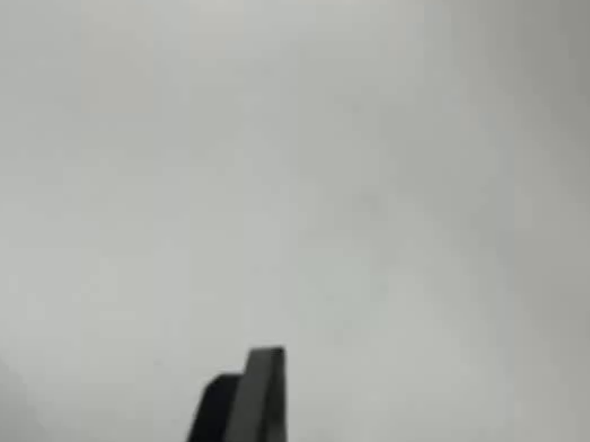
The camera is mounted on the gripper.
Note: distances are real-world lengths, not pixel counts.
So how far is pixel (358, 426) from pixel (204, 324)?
Roughly 13.2 centimeters.

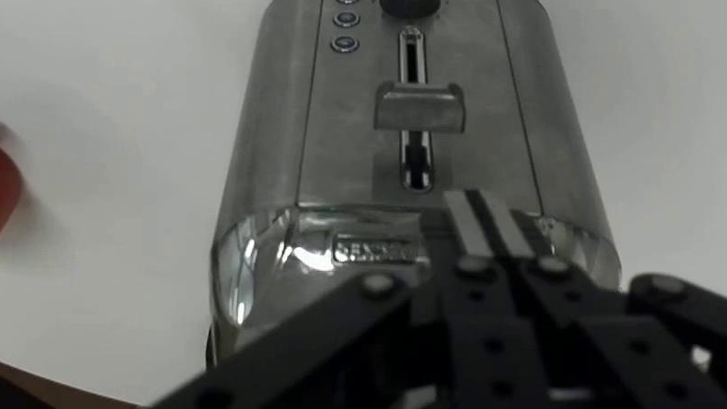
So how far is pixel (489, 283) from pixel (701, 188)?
Roughly 35.5 centimeters.

